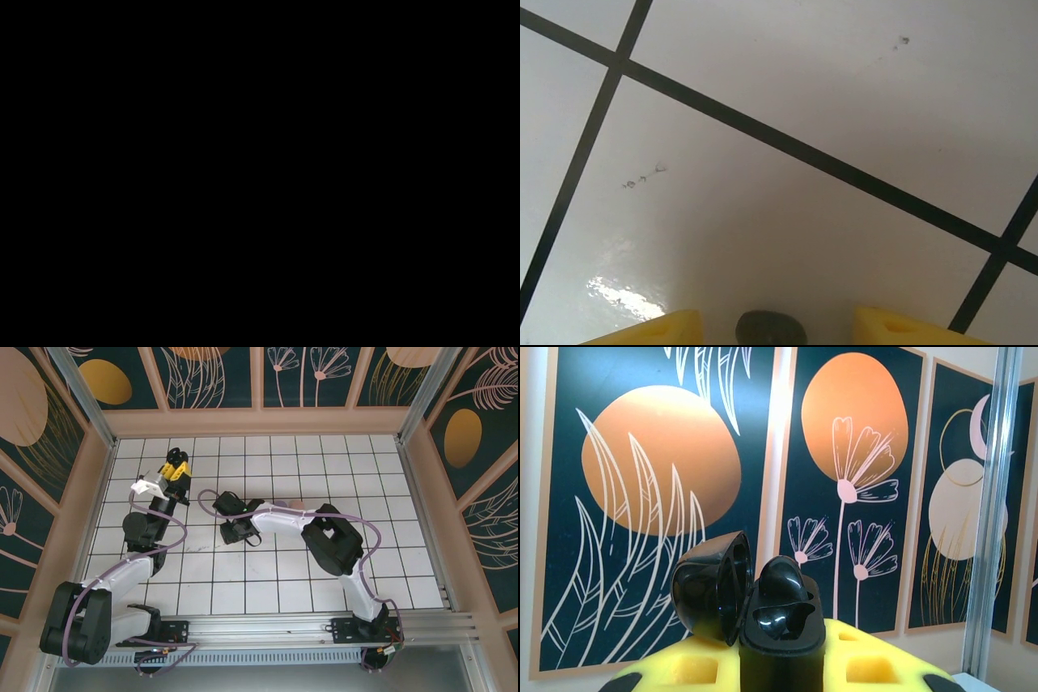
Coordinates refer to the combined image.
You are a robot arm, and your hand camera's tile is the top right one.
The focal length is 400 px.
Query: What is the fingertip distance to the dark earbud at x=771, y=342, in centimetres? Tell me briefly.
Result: My estimate: 0.4 cm.
